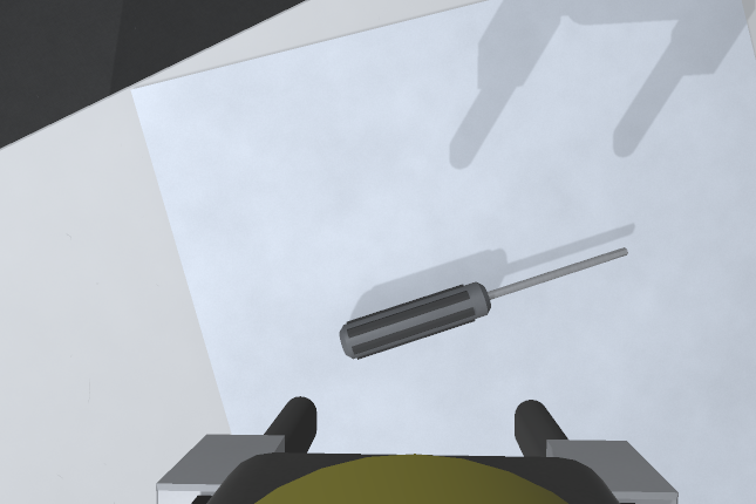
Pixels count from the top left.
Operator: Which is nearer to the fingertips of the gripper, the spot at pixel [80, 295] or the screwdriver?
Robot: screwdriver
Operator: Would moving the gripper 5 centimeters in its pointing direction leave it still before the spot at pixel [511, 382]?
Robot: yes
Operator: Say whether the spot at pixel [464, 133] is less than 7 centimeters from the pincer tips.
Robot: no
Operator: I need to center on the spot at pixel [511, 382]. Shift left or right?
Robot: right
